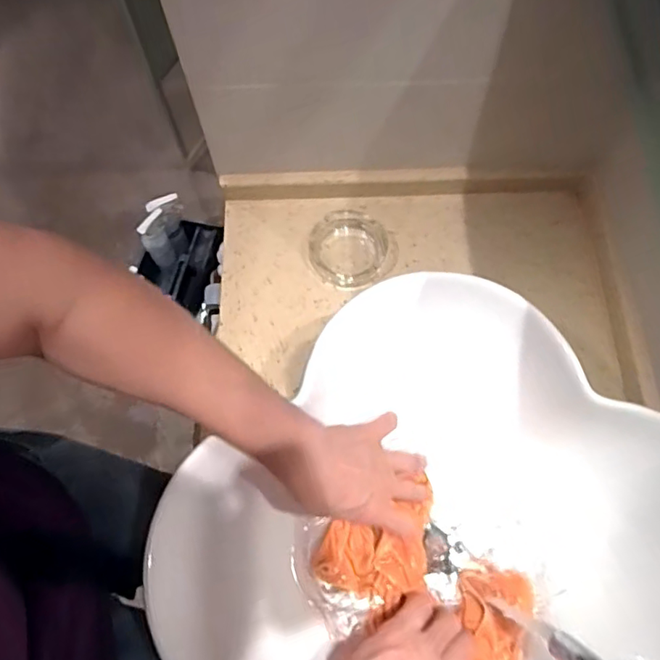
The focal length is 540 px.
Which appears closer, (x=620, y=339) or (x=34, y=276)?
(x=34, y=276)

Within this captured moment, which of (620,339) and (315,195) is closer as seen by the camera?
(620,339)

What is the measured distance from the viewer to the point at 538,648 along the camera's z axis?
51.2 centimetres

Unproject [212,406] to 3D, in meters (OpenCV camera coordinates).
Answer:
(-0.083, 0.054, 0.381)

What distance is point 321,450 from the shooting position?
1.431 ft

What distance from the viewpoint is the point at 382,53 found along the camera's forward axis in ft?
1.974

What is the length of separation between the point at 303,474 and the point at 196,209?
1362 millimetres

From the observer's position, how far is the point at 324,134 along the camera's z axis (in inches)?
28.36

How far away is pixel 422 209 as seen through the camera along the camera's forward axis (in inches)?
31.43

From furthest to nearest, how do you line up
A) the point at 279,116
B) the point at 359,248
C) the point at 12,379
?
the point at 12,379 > the point at 359,248 > the point at 279,116

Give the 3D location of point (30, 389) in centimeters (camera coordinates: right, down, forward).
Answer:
(-68.9, 13.6, 123.2)

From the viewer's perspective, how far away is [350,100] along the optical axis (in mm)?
671

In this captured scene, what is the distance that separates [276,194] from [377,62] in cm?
24.5

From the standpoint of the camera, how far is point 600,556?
0.524 meters

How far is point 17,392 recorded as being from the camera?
1.223 metres

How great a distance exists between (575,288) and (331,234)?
0.336 m

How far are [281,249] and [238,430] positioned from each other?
413mm

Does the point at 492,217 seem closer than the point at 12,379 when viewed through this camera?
Yes

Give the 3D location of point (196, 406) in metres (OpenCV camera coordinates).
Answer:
(-0.093, 0.054, 0.377)

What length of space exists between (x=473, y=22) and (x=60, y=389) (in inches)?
45.03

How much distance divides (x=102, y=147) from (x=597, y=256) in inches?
56.86

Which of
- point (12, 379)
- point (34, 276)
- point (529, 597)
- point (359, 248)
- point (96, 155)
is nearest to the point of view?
point (34, 276)

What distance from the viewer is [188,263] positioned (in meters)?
1.375
